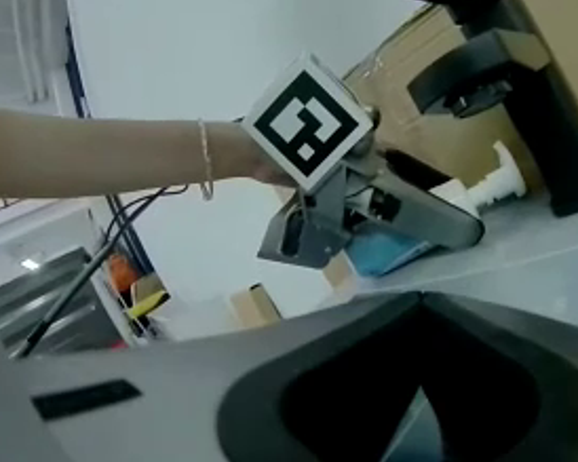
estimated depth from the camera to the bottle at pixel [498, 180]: 22.0 centimeters
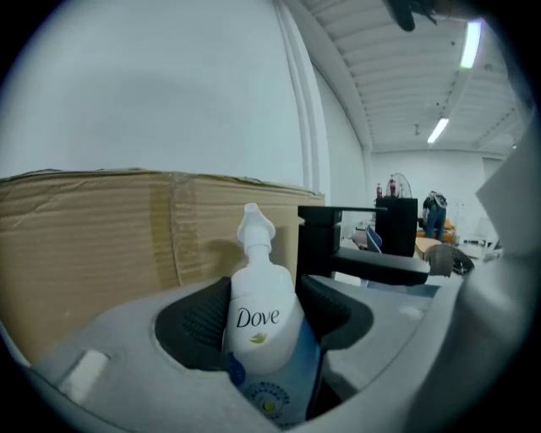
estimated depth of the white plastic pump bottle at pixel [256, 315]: 6.3 centimeters
